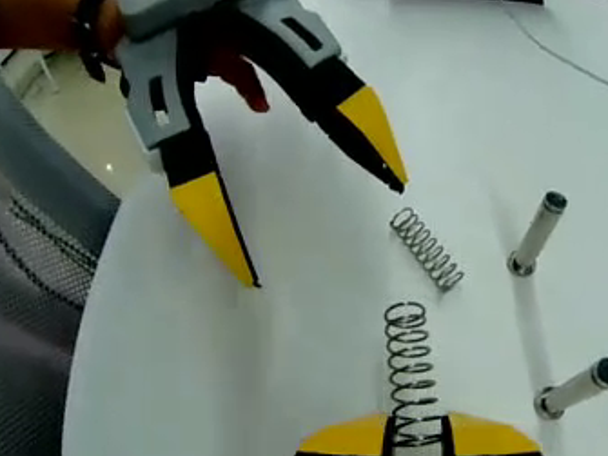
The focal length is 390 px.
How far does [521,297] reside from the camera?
6.95 inches

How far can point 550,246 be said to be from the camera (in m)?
0.19

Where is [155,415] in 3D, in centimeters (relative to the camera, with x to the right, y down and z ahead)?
(-8.4, 9.3, 17.4)

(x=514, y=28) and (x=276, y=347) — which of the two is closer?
(x=276, y=347)

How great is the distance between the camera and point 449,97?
0.29 metres

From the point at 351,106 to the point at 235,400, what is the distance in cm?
14.6

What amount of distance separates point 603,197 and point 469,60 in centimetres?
19.2

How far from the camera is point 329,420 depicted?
16.0 cm

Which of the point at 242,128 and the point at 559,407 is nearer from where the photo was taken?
the point at 559,407

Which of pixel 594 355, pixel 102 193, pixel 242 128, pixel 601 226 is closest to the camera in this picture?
pixel 594 355

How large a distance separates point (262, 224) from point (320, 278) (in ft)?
0.18

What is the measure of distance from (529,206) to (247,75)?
194mm

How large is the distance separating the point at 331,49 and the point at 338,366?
5.83 inches

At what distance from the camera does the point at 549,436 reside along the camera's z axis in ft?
0.43

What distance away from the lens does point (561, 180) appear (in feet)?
0.72

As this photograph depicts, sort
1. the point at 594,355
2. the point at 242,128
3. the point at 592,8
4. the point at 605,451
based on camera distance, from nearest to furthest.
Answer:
the point at 605,451 → the point at 594,355 → the point at 242,128 → the point at 592,8

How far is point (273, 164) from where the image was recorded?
264mm

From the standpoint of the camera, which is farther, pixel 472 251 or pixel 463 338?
pixel 472 251

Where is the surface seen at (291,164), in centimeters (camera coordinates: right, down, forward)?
(-1.0, -4.3, 26.2)

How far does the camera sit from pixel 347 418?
159 millimetres

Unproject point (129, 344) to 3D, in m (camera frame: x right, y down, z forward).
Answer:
(-0.106, 0.064, 0.201)

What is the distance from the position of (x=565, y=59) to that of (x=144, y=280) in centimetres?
44.4

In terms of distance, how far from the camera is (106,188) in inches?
10.63
